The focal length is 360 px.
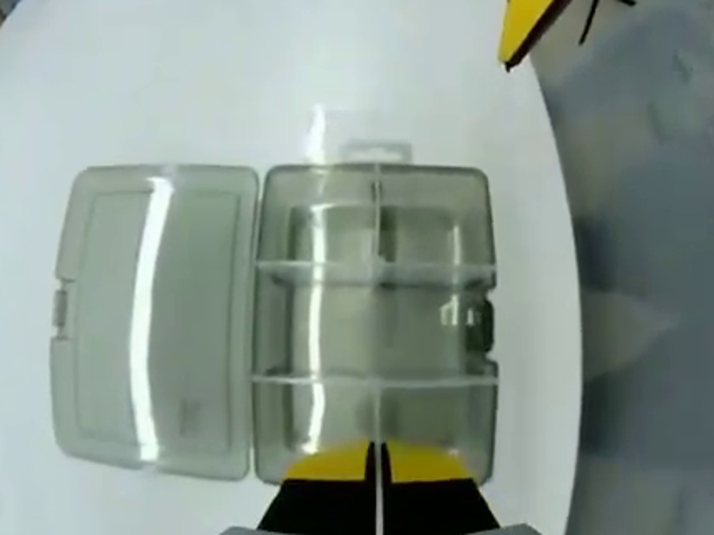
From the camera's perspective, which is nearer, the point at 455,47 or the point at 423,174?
the point at 423,174

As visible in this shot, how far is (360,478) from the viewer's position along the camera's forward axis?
0.257 feet

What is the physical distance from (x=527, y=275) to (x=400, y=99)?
0.15m

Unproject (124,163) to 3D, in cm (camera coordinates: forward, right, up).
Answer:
(24.2, -19.4, 9.0)

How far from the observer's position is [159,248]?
0.17m

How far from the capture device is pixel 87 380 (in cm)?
14.6

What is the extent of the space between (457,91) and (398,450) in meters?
0.25

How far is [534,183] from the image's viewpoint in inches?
8.87

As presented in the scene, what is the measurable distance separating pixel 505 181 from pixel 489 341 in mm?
121

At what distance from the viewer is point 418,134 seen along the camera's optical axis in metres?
0.23

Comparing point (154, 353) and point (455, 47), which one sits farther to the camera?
point (455, 47)

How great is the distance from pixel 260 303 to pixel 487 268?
111mm

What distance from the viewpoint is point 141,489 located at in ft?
0.61

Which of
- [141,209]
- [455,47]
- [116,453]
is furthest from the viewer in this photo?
[455,47]

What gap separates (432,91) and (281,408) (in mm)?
244

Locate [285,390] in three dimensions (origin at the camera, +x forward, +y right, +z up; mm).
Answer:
(200, -43, -72)

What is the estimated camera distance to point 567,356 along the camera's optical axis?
200 millimetres

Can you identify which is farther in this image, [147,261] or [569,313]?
[569,313]

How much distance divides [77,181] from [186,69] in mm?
165

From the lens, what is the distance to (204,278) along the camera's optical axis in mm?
176

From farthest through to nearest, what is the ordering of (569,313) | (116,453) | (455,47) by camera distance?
1. (455,47)
2. (569,313)
3. (116,453)

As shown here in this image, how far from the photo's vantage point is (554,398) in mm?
194

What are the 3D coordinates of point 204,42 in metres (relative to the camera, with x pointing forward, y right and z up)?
(0.267, -0.146, 0.216)
